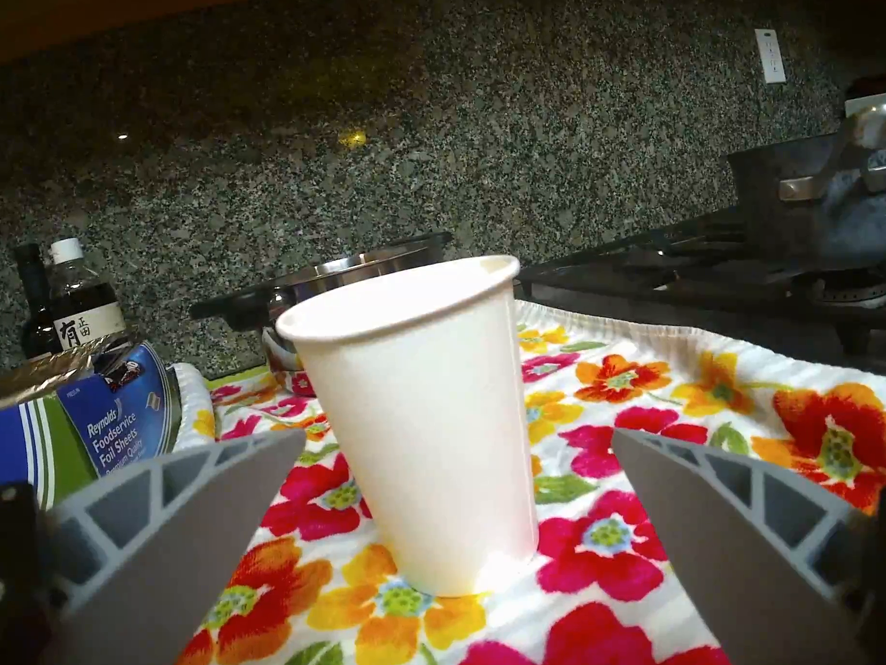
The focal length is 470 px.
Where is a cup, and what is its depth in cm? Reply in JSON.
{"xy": [411, 361], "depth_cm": 12.9}
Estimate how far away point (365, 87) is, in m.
0.606
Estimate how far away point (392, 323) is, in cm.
12.4
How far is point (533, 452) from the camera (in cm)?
24.4
